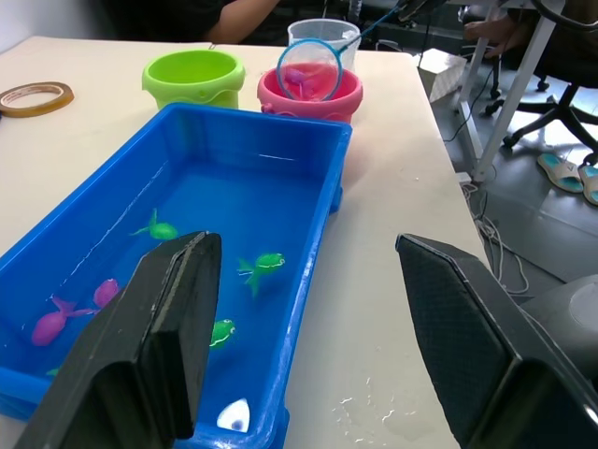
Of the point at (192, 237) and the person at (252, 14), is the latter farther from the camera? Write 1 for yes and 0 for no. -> 1
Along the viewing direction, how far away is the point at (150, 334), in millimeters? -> Roughly 57 millimeters.
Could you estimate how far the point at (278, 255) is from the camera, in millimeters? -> Roughly 305 millimeters.
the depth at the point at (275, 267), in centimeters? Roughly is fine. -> Roughly 30 centimeters.
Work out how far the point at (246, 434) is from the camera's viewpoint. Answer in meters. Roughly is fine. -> Roughly 0.16 meters.
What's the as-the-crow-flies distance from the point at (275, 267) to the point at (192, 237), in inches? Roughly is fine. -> Roughly 9 inches.
